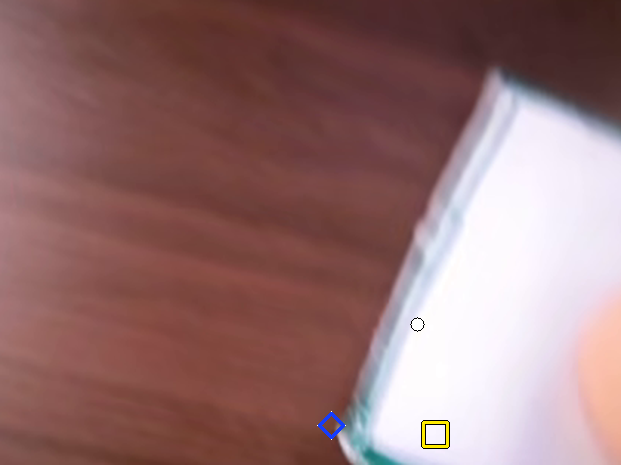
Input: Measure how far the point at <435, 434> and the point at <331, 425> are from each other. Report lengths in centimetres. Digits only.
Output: 5.0
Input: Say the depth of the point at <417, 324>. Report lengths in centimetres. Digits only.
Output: 24.1
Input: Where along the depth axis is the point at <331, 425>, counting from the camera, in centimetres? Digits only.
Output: 23.2
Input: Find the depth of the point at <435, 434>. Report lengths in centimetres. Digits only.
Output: 23.8
